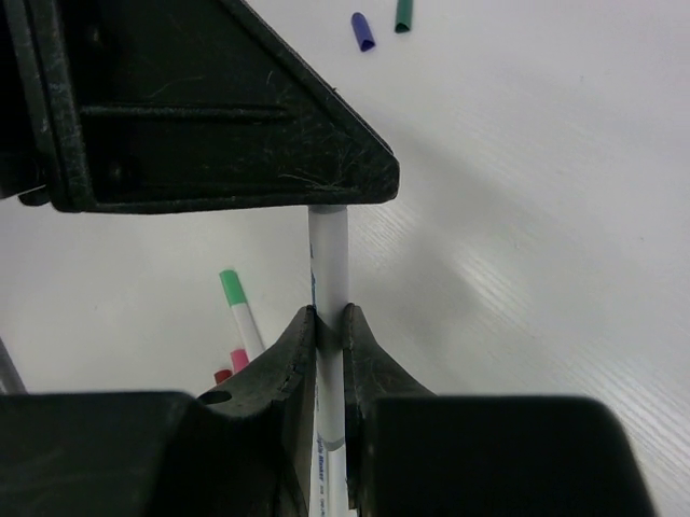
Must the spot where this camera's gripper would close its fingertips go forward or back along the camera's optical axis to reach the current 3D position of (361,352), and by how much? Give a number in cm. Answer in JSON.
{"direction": "back", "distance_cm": 4.9}

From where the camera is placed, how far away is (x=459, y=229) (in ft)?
0.927

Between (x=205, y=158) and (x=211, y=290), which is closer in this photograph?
(x=205, y=158)

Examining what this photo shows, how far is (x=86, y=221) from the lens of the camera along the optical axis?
16.10 inches

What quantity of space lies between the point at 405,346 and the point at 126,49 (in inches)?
8.97

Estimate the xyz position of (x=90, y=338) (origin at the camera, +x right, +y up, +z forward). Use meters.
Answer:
(-0.229, -0.069, 0.376)

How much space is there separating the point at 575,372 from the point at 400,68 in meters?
0.244

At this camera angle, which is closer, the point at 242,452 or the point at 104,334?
the point at 242,452

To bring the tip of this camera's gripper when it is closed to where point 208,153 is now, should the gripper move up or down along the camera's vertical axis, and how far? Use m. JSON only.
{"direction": "up", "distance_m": 0.047}

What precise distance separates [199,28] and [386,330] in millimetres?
221

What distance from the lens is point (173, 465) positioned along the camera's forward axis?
0.103 ft

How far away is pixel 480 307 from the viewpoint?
0.879 feet

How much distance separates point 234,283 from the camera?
0.331 meters

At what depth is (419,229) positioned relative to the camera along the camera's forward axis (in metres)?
0.292

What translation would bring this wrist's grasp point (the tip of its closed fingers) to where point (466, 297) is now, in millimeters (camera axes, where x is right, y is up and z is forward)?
(81, -4, 123)

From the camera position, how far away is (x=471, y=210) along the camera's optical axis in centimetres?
28.2

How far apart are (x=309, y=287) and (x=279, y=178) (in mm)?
201

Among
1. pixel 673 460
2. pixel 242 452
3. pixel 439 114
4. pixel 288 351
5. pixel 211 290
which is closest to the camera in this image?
pixel 242 452

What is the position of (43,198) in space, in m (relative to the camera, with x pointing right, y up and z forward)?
(-0.070, 0.015, 0.098)

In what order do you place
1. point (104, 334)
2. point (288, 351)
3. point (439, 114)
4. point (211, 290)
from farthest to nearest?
point (104, 334)
point (211, 290)
point (439, 114)
point (288, 351)

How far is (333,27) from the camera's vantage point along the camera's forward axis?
1.161 feet

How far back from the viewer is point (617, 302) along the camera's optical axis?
0.243 m

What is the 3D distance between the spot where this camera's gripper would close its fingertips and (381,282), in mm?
148

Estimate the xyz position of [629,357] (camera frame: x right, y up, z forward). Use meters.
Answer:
(0.157, -0.053, 0.235)

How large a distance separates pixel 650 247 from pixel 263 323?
25.5cm

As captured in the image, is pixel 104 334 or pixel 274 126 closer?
pixel 274 126

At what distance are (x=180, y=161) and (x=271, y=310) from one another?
0.220 m
